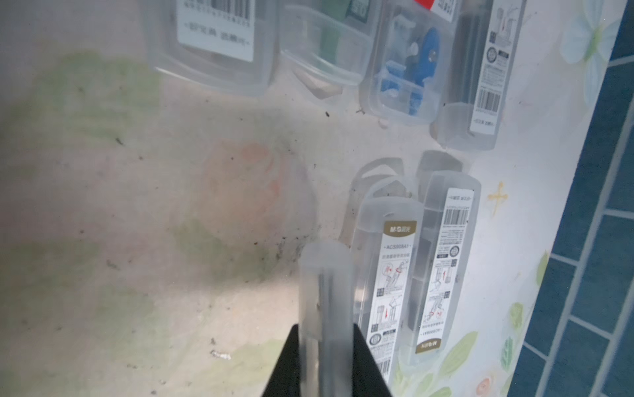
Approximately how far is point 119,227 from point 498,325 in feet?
1.05

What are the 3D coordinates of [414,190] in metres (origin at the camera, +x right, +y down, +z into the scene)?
(0.064, -0.009, 0.151)

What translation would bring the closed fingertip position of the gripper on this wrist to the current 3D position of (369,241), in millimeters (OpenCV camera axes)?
(29, -31, 35)

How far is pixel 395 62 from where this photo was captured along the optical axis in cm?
10.8

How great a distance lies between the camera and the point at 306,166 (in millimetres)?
119

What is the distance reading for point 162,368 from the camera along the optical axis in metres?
0.11

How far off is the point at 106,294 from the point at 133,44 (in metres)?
0.10

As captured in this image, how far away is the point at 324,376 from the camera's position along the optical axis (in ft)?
0.25

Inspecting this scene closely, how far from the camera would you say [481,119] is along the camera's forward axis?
13.4 cm

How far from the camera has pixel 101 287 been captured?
0.10 meters

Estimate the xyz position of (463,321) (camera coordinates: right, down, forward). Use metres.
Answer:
(0.131, 0.098, 0.203)

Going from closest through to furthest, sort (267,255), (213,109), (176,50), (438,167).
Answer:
(176,50), (213,109), (267,255), (438,167)

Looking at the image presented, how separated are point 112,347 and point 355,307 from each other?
12.1 centimetres

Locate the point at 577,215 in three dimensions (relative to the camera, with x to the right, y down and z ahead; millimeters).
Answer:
(331, 13, 284)

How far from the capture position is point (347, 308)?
0.08 m

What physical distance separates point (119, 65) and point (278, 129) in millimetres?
63

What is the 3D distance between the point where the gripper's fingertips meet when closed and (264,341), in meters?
0.05

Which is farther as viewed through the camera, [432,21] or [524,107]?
[524,107]

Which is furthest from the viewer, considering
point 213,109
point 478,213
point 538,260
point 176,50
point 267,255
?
point 538,260

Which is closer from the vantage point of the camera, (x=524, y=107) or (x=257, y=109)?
(x=257, y=109)

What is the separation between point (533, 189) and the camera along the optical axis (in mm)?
206

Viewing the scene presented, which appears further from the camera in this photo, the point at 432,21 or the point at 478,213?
the point at 478,213

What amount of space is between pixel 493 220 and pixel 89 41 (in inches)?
10.49

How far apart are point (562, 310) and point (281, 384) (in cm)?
40.3

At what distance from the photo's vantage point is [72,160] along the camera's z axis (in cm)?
8.4

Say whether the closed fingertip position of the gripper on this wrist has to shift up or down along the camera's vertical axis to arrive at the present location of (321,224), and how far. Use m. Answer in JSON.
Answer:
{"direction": "up", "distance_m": 0.040}

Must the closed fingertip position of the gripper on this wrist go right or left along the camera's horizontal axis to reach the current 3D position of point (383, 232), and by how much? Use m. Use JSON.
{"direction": "right", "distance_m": 0.036}
